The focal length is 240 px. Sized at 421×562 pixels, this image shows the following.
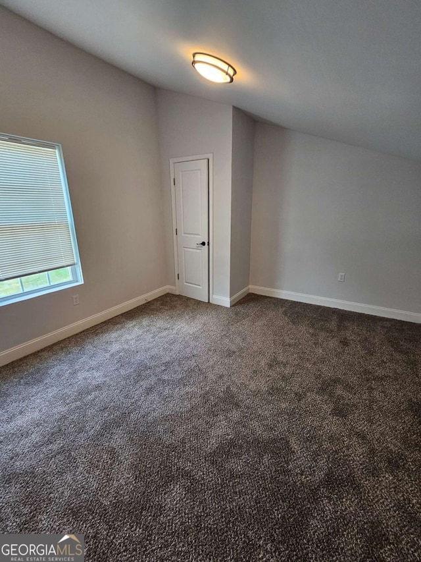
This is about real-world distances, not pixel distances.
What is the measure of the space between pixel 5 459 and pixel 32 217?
77.8 inches

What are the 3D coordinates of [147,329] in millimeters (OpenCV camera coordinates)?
(-773, 585, 2980)

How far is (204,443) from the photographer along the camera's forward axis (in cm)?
153

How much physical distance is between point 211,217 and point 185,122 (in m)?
1.28

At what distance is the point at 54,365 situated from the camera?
2.32 metres

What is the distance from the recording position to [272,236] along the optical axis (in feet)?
12.3

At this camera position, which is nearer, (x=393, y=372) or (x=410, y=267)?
(x=393, y=372)

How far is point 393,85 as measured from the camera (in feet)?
4.48

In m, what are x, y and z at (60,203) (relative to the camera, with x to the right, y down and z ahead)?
(-1.57, -0.82, 2.57)

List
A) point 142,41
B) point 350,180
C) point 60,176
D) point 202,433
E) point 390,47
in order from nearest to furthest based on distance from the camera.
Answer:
point 390,47
point 202,433
point 142,41
point 60,176
point 350,180

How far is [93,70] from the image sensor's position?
2.63 meters

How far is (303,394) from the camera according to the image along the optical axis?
192 centimetres

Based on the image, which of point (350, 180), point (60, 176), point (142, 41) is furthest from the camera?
point (350, 180)

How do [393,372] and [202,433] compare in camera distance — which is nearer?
[202,433]

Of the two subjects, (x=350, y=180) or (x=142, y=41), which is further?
(x=350, y=180)

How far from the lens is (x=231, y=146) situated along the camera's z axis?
2.98m

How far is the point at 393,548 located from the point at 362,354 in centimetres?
162

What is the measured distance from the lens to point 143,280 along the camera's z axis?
3697mm

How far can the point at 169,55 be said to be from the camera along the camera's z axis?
2.01 metres

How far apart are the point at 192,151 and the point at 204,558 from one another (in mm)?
3672

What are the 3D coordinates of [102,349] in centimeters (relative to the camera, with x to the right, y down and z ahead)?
(-114, 72, 259)

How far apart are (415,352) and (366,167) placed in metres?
2.16

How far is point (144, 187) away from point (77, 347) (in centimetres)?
224
